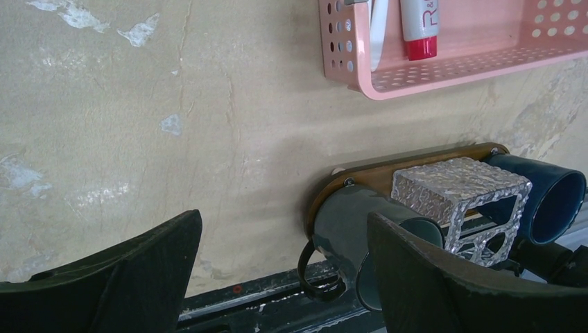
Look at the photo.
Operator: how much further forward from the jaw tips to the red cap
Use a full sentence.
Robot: In the gripper's forward direction, the gap from the tips to the red cap measures 192 millimetres.
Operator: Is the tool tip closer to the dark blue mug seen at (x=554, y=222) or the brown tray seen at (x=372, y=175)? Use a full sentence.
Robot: Of the brown tray and the dark blue mug seen at (x=554, y=222), the fingertips are closer to the brown tray.
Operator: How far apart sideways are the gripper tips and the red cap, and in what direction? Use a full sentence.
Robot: Measured sideways from the fingers, the position of the red cap is 125 millimetres to the right.
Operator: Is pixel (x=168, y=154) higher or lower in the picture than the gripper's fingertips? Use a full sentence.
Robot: In the picture, pixel (x=168, y=154) appears higher than the gripper's fingertips.
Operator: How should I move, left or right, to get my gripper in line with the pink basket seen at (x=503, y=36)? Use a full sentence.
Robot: Horizontally, the pink basket is offset from the gripper to the right.
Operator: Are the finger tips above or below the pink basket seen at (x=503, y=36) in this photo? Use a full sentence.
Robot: The finger tips appear below the pink basket seen at (x=503, y=36) in the photo.
